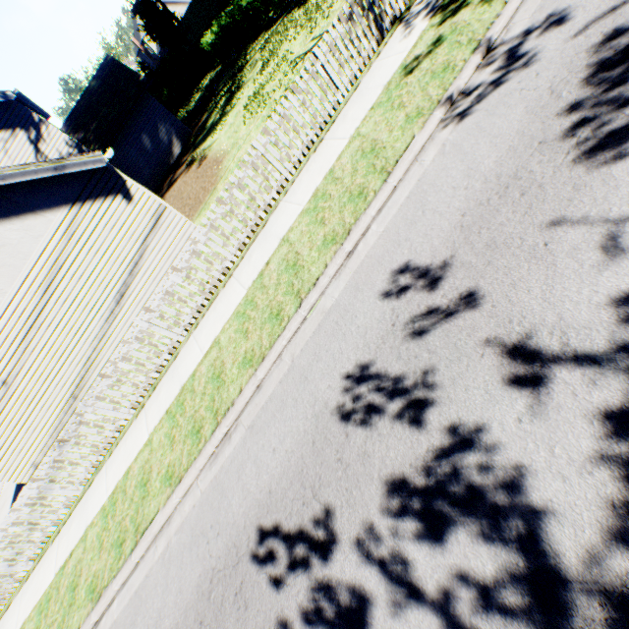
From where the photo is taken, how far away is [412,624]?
8.99ft

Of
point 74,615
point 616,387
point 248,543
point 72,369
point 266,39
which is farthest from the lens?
point 266,39

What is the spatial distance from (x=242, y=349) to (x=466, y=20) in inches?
294

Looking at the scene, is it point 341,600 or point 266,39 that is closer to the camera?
point 341,600

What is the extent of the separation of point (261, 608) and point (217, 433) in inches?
98.9

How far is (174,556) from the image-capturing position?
16.7 feet

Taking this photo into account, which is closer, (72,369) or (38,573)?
(38,573)

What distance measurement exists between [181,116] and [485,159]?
3406 centimetres

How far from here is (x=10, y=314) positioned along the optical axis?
8.51m

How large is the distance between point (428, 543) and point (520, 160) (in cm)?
448

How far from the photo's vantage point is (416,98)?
584 cm

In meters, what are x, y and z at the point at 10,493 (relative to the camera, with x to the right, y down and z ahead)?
(-12.84, 7.57, 13.27)

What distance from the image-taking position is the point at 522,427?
282 cm

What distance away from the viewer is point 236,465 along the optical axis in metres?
5.04

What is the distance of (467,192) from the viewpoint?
4.32 metres

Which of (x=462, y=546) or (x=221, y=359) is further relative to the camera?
(x=221, y=359)

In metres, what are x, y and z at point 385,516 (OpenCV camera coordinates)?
(0.74, 2.09, 3.25)

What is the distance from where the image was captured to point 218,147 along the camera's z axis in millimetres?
14891

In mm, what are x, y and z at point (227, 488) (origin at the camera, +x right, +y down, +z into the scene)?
(-1369, 2745, 4949)

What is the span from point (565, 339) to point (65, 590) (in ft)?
33.5

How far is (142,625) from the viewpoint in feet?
16.1

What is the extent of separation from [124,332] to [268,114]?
942cm

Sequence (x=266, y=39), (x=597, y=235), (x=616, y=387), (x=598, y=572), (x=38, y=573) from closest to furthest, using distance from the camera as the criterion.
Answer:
(x=598, y=572)
(x=616, y=387)
(x=597, y=235)
(x=38, y=573)
(x=266, y=39)
